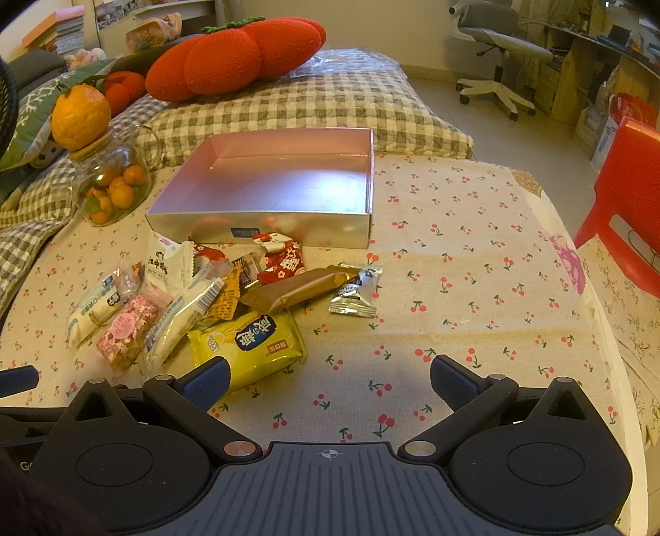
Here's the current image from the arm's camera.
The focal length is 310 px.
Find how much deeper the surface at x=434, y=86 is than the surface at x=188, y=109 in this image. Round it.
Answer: Around 123 cm
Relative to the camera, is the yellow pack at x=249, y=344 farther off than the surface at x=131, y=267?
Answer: No
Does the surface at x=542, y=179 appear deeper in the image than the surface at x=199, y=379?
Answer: Yes
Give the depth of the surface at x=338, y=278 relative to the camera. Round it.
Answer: Around 26 cm
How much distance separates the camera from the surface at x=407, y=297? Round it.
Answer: Around 27 cm
